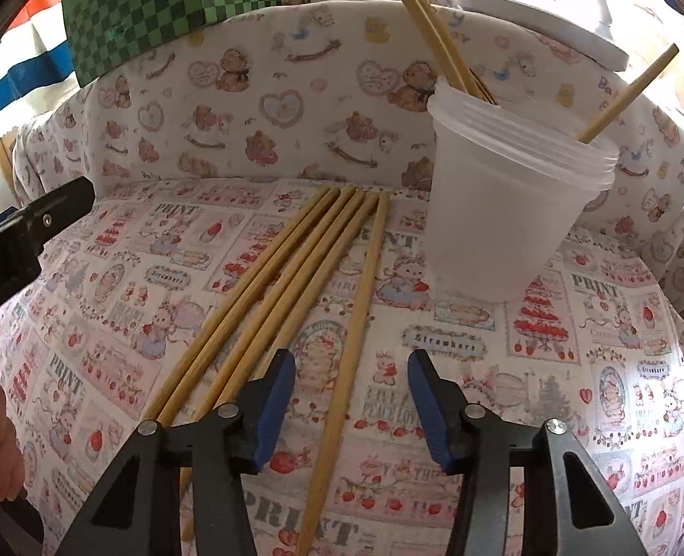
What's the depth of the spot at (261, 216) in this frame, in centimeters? 20.2 cm.
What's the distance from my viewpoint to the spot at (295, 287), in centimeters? 15.3 cm.
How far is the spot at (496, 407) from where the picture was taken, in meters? 0.110 m.
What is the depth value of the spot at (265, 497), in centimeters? 9.0 cm.
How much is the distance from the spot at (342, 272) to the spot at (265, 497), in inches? 4.9 in.
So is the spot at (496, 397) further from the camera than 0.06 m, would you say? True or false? True.
